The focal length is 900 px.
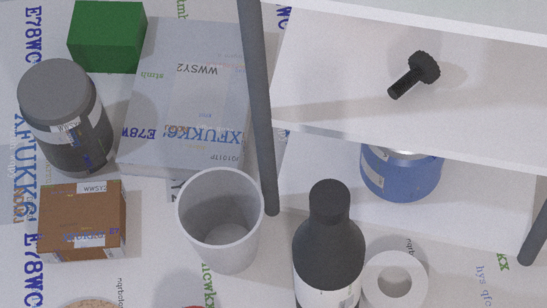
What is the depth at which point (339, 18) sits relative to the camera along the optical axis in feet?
2.585

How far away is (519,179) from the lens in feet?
2.929

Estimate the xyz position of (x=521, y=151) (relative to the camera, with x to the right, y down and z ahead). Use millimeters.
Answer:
(197, -2, 719)

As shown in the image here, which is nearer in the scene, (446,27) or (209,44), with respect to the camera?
(446,27)

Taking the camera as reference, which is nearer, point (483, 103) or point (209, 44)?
point (483, 103)

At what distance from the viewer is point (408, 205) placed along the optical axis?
88.5 centimetres

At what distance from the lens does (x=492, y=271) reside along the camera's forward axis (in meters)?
0.863

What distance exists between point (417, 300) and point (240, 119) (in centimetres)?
25.4

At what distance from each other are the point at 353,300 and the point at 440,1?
30.8 cm

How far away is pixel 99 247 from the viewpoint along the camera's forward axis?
0.862m

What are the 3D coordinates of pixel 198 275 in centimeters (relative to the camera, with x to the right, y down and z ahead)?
(-7.2, 11.8, 87.4)

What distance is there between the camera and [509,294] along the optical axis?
2.793 ft

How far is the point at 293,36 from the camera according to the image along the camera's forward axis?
2.561 ft

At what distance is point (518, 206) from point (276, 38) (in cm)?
32.0

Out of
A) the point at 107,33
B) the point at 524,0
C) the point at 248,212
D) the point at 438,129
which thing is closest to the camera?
the point at 524,0

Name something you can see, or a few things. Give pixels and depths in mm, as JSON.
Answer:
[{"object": "book", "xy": [187, 101], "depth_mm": 936}, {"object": "cup", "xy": [221, 217], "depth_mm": 885}, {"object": "block", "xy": [107, 35], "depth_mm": 948}, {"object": "bottle", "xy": [328, 250], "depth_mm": 696}]

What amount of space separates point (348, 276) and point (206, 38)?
1.178 feet

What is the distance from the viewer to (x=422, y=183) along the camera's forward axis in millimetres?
847
